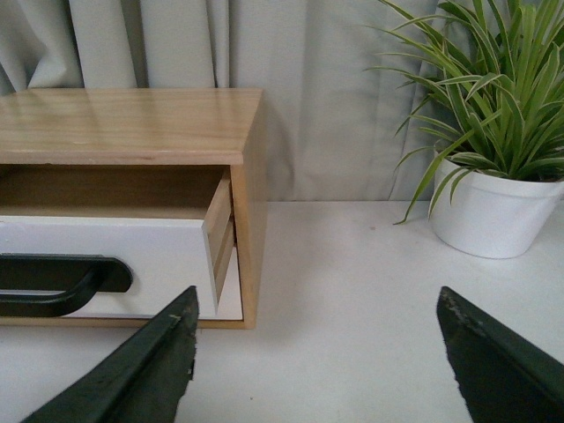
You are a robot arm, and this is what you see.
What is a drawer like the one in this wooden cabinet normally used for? It is normally used for storing things and keeping them tidy.
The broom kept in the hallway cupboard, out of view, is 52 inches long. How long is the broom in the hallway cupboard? The broom is 52 inches long.
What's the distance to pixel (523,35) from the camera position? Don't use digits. Forty-three centimetres
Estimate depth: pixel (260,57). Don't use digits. Fifty centimetres
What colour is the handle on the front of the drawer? Black
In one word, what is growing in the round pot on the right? Plant
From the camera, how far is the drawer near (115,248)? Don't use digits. Twenty-two centimetres
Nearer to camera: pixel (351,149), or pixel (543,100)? Pixel (543,100)
